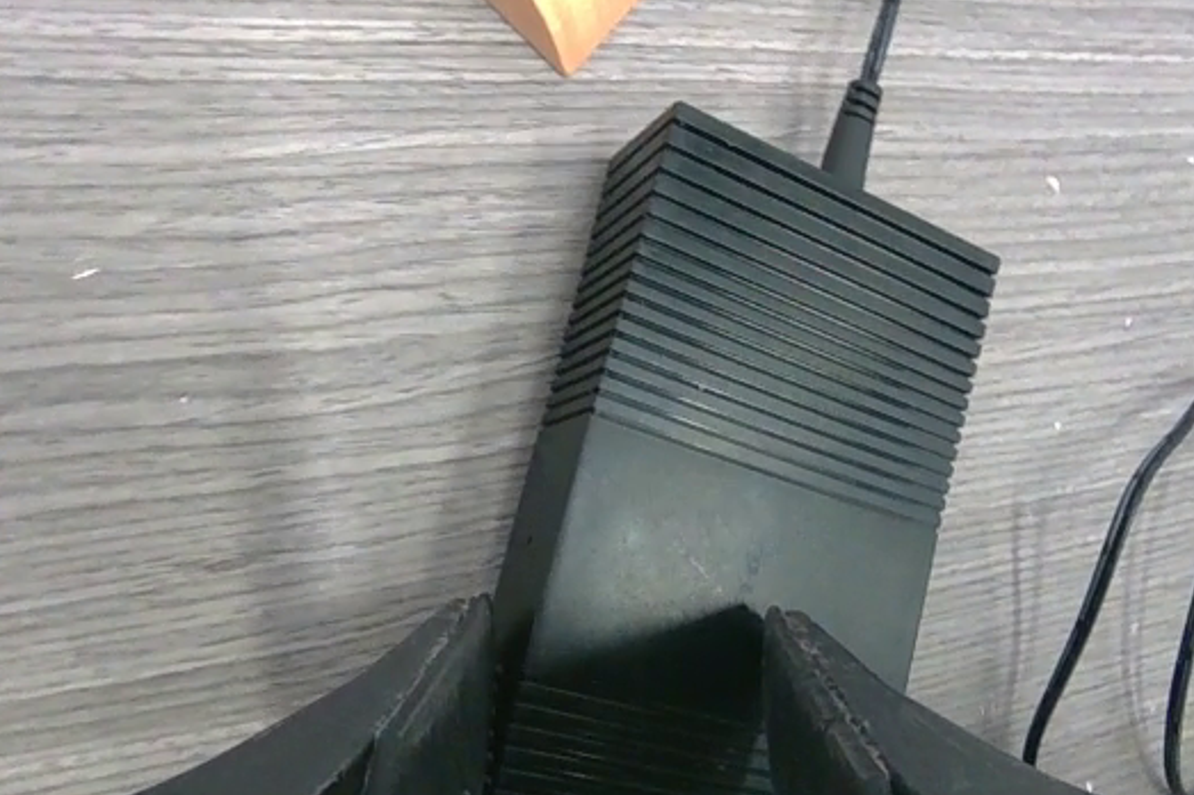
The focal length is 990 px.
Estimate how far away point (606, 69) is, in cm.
17.3
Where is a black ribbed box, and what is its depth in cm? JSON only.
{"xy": [743, 458], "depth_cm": 14.9}
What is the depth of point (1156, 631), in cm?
22.1
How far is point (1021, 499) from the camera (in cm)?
20.6
